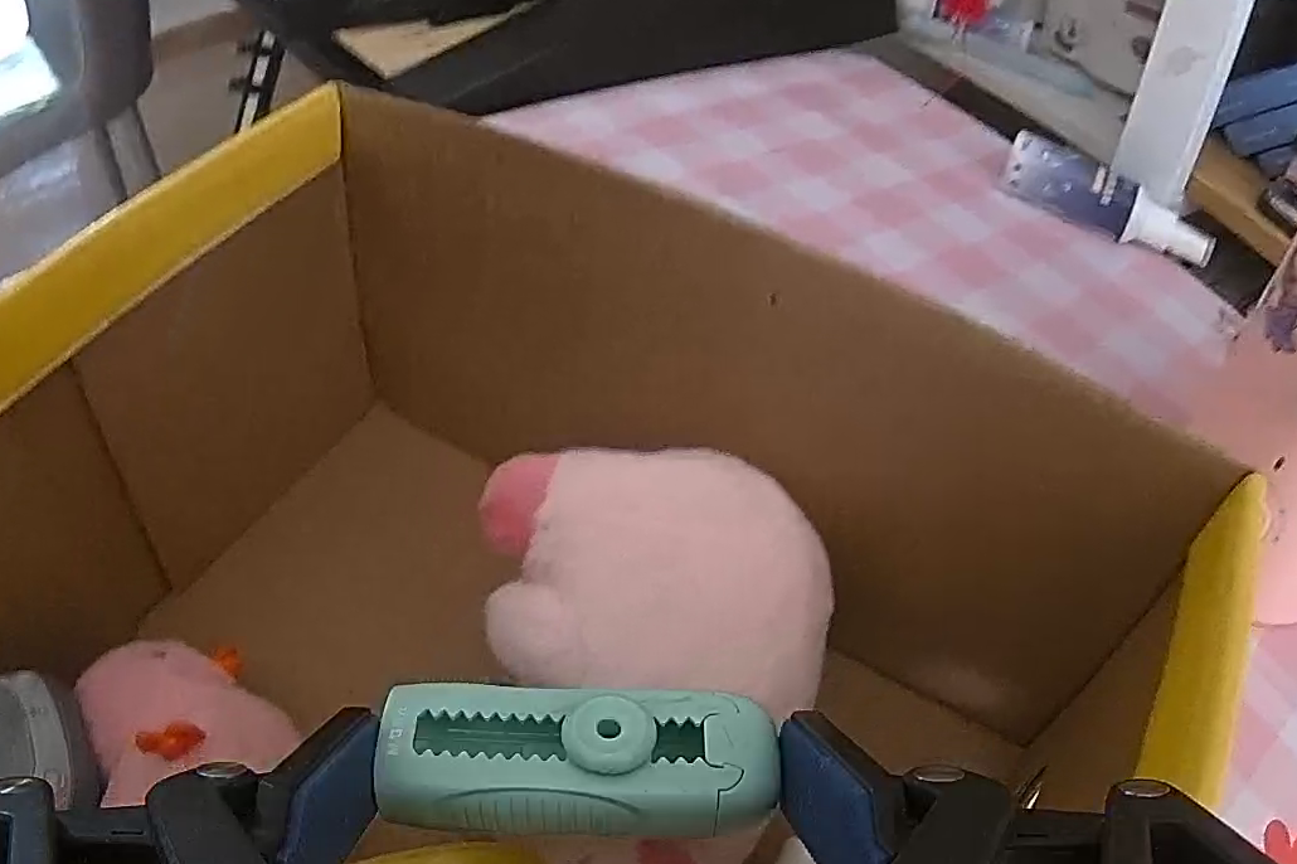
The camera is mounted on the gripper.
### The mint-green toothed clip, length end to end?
55 mm

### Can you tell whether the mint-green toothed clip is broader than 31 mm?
no

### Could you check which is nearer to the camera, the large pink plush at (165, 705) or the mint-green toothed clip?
the mint-green toothed clip

